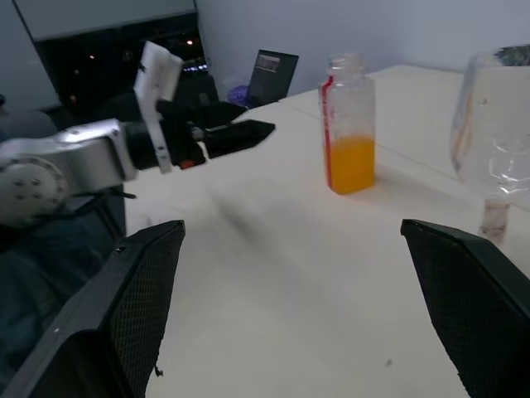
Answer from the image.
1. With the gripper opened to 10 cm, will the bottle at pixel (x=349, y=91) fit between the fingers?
Yep.
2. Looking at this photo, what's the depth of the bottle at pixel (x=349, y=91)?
Around 34.2 cm.
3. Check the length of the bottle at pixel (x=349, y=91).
15.8 cm end to end.
